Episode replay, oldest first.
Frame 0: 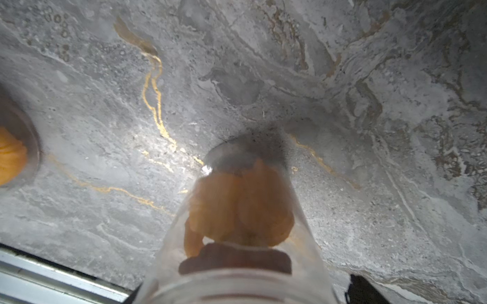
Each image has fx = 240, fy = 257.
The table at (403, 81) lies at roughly 0.140 m from the camera.
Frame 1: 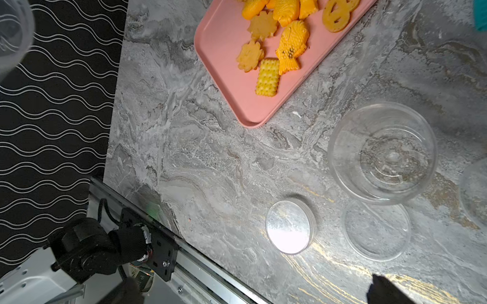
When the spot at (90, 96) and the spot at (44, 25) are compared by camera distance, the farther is the spot at (90, 96).
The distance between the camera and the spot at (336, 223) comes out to 0.268 m.
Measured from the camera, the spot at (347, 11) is 0.265 m away.
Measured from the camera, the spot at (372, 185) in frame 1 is 0.246 m away.
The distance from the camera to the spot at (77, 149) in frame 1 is 0.649 m.
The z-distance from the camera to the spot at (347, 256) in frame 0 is 0.177 m.
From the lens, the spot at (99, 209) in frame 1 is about 0.598 m away.
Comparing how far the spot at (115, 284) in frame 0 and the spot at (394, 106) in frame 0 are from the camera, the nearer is the spot at (394, 106) in frame 0.
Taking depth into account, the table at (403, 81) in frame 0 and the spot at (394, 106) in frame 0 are 0.015 m apart.
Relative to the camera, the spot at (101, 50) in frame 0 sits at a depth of 0.140 m.
